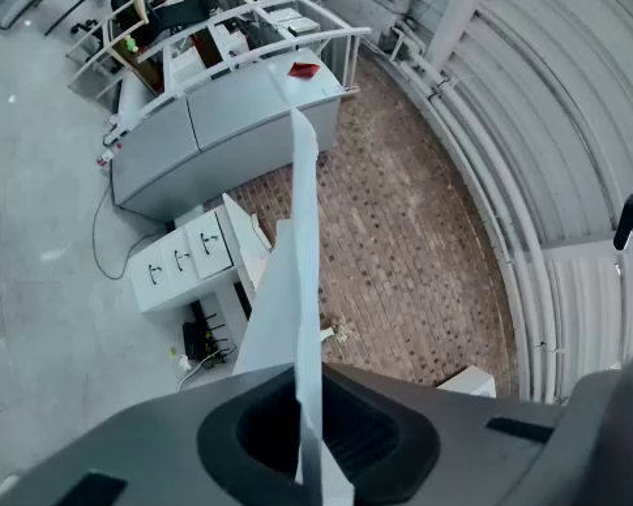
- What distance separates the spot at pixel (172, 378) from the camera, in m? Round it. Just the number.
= 0.90
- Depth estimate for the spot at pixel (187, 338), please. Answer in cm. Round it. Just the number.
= 119
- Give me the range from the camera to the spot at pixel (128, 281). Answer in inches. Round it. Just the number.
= 36
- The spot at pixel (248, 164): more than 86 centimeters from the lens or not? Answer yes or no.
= yes
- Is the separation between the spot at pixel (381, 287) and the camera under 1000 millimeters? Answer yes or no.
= no
